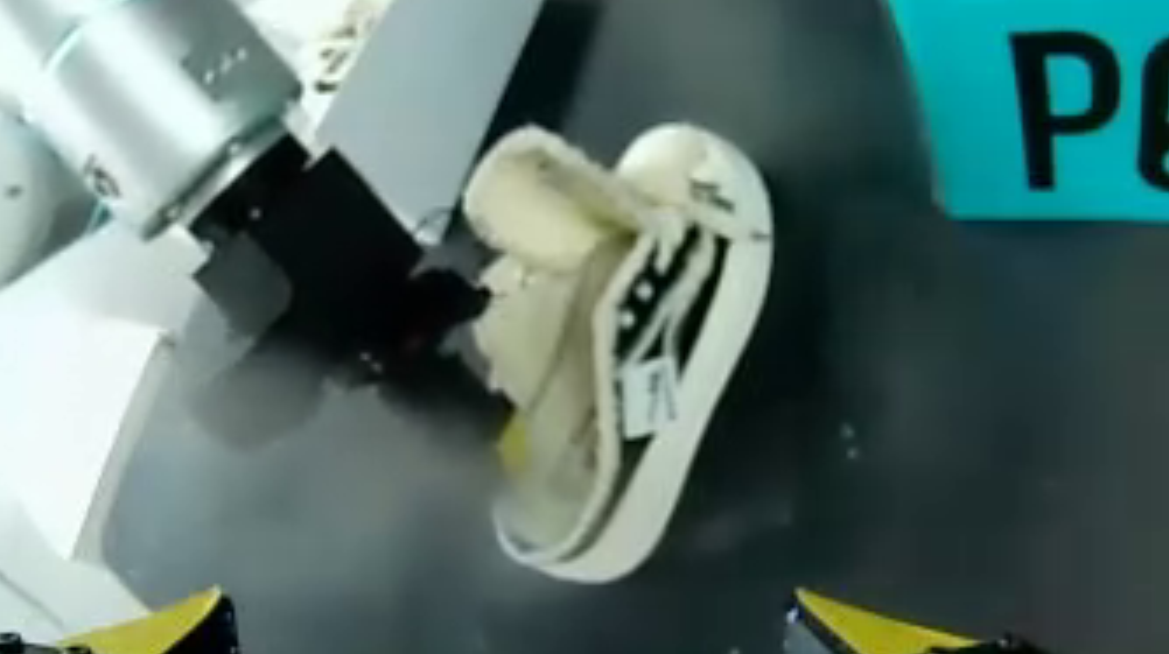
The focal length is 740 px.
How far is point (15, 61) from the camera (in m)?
0.223
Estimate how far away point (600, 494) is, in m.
0.337
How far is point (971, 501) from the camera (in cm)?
27.4
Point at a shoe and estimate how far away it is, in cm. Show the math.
Location: (624, 281)
Edge pixels: (616, 170), (640, 565)
Size in the image = √((640 - 616)² + (565 - 170)²) = 396 px
True size ≈ 18.9 cm
Depth = focal length · true size / size in the image = 740 · 18.9 / 396 = 35.3 cm
